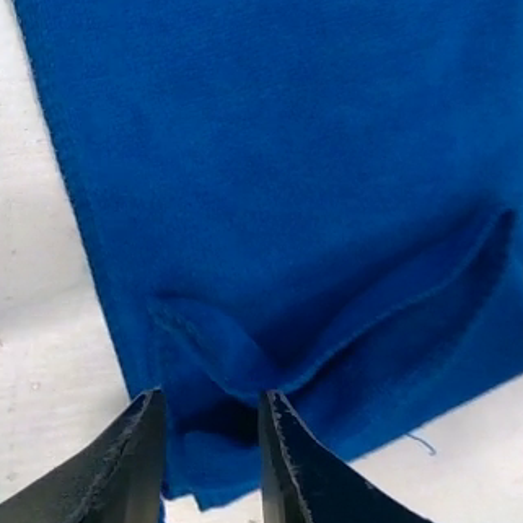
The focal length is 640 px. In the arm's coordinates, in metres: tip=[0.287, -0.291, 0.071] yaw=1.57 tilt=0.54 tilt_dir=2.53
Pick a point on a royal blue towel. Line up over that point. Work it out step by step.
Royal blue towel: at (287, 85)
Where the gripper would land: (168, 321)
Offset right in the image ≈ 0.037 m
Offset up in the image ≈ 0.065 m
Image right, in the arm's axes = (cos(yaw), sin(yaw)) = (cos(1.57), sin(1.57)) = (0.001, 1.000)
Image up, in the arm's axes = (-sin(yaw), cos(yaw)) = (-1.000, 0.001)
Move = offset right * image right + offset up * image up = 0.037 * (0.001, 1.000) + 0.065 * (-1.000, 0.001) = (-0.065, 0.037) m
New position = tip + move = (0.287, -0.291) + (-0.065, 0.037) = (0.222, -0.254) m
Length of the move = sqrt((-0.065)^2 + 0.037^2) = 0.075 m
Already lined up (within 0.02 m)? 0.075 >= 0.02, so no
